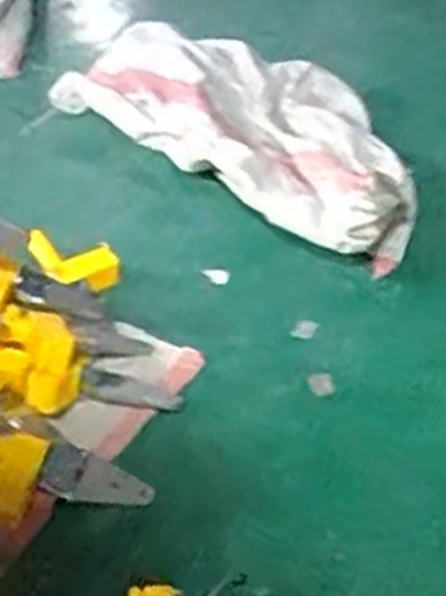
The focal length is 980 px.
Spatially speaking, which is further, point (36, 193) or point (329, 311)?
point (36, 193)

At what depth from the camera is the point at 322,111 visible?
1.566m

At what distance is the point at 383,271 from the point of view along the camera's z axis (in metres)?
1.532

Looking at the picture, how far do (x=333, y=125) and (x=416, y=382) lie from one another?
43.4 centimetres

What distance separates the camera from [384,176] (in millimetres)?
1412

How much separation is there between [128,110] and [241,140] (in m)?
0.305

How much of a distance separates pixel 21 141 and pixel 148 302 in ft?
2.041

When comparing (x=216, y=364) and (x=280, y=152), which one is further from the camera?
(x=280, y=152)

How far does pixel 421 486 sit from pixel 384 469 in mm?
54

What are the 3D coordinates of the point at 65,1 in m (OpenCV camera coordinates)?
(-0.432, -0.811, 2.634)

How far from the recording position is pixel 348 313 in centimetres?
148.9

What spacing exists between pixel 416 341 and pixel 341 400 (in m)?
0.173

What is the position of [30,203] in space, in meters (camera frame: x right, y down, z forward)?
(-0.366, -0.179, 1.847)

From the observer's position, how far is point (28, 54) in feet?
6.933

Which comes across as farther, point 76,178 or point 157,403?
point 76,178

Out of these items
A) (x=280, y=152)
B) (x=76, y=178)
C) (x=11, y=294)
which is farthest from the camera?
(x=76, y=178)

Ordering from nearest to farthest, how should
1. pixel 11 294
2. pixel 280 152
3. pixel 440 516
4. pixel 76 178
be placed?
1. pixel 440 516
2. pixel 11 294
3. pixel 280 152
4. pixel 76 178

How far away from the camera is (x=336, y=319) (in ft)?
4.856

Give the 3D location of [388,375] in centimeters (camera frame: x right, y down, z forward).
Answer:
(23.3, 10.9, 138.8)

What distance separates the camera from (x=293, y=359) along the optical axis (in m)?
1.415

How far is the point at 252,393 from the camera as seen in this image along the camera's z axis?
1392mm

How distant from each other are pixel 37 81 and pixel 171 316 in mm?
823

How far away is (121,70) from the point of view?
6.394 ft
